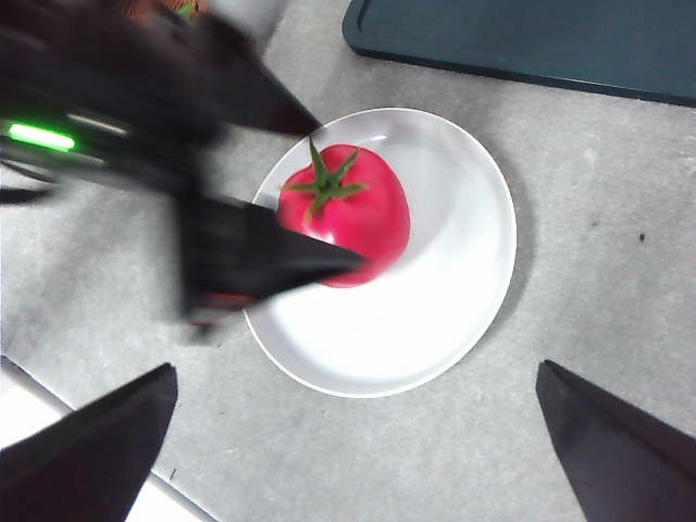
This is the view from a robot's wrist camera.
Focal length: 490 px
* **greater camera distance (the spot at 653,450, the plate @ 457,272):** plate @ 457,272
* **the spot at 284,408 camera distance (cm):** 31.8
* **closest to lens, the spot at 641,473 or the tomato @ 349,212:** spot at 641,473
* **lens-to-spot at 618,33 distance (cm):** 28.7
* **the spot at 561,399 camera range (cm):** 10.8
* **the spot at 644,270 depth estimate (cm):** 25.5
